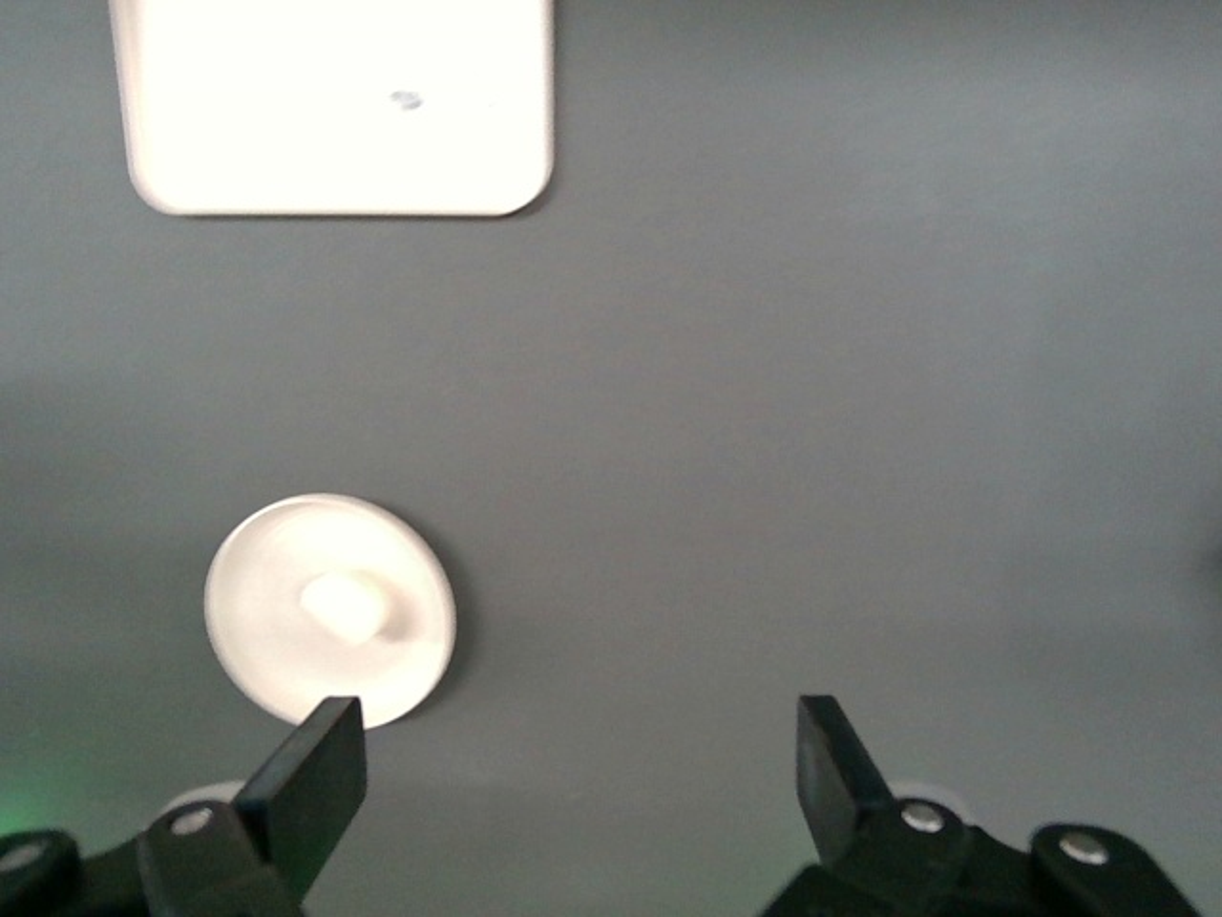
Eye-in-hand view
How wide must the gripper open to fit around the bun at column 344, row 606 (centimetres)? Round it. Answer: 6 cm or so.
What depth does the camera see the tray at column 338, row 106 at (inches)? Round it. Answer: That's 21 in.
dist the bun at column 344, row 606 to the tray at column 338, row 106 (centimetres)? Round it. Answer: Around 37 cm.
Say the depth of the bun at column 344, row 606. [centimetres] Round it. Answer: Somewhere near 56 cm.
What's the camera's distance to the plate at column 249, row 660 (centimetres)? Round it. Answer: Maybe 60 cm.
